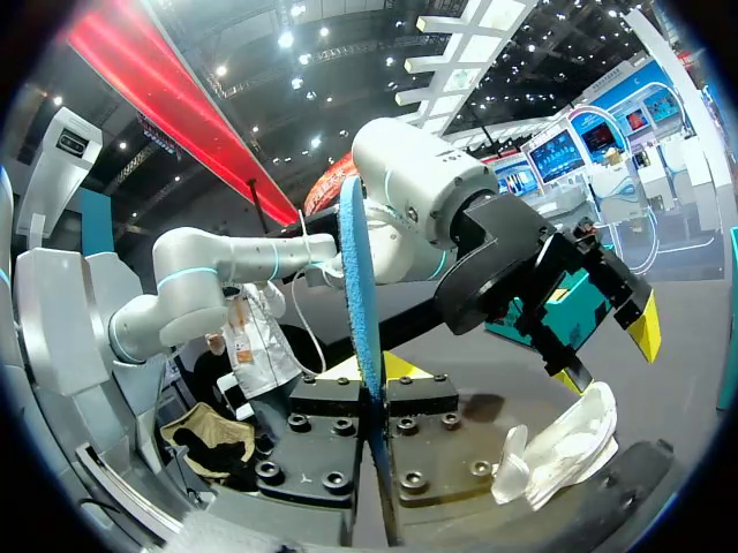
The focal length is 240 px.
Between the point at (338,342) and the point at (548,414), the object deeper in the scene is the point at (338,342).
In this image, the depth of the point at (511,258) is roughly 13.9 cm.
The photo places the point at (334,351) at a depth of 262.5 cm.
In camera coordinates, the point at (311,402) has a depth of 7.6 cm.
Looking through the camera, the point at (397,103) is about 588.6 cm away.
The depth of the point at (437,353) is 75.2 cm.
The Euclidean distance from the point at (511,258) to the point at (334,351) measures 272.6 cm.
